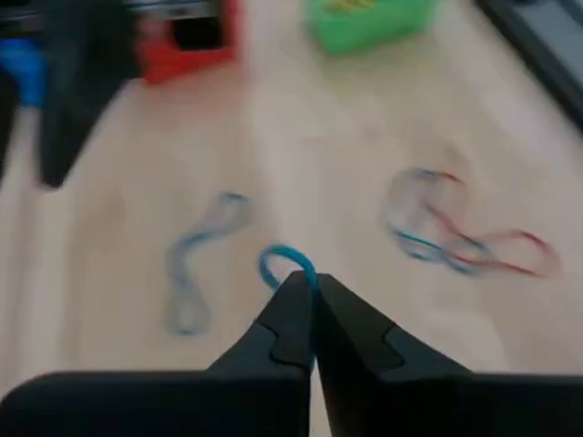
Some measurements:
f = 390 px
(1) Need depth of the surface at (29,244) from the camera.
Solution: 36.8 centimeters.
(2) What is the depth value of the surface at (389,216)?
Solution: 35.3 centimeters.
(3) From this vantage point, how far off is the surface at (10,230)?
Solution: 37.8 centimeters.
